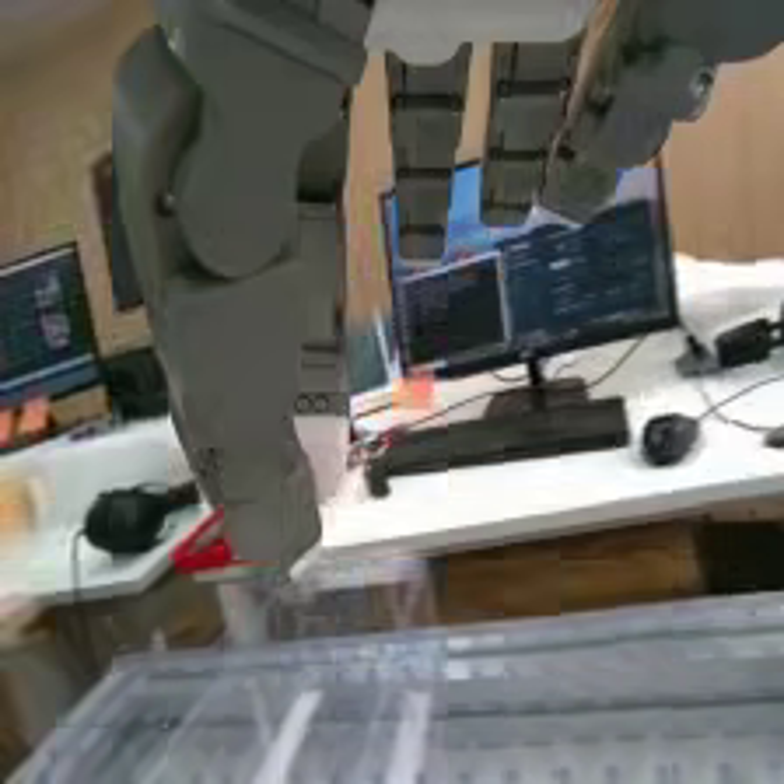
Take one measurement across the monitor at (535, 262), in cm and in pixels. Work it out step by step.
Real size ≈ 54.6 cm
Opposite edges: (389, 279), (670, 247)
Size in pixels = √((670 − 389)² + (279 − 247)²) = 283 px
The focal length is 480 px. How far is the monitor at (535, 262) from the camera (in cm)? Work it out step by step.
Distance from the camera = focal length × real size ÷ size in pixels = 480 × 54.6 ÷ 283 = 92.6 cm
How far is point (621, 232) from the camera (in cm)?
87.4
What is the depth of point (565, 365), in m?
1.167
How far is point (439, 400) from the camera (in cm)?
121.3
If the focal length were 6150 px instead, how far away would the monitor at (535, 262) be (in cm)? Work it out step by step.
Distance from the camera = focal length × real size ÷ size in pixels = 6150 × 54.6 ÷ 283 = 1186.5 cm
